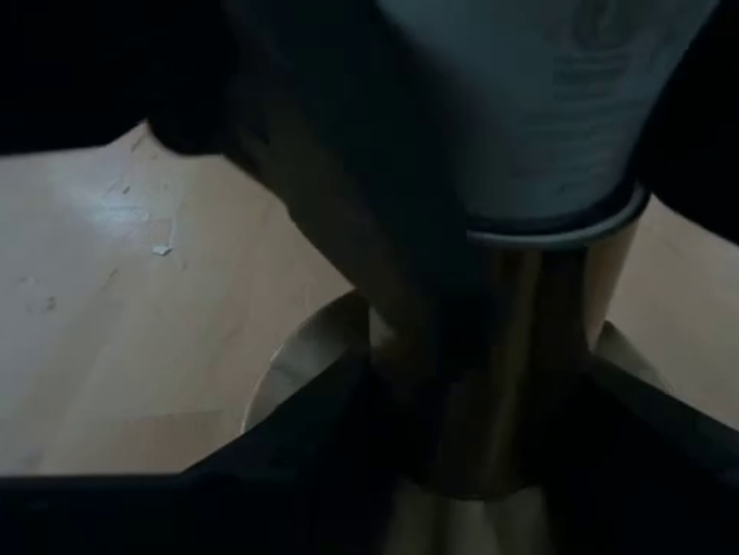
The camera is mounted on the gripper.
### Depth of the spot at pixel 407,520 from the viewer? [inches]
3.8

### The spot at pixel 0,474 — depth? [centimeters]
12.5

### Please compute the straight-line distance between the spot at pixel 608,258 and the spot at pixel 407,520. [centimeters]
6.4

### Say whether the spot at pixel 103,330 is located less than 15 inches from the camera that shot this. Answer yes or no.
Yes.

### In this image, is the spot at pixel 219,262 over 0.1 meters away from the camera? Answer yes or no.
Yes.

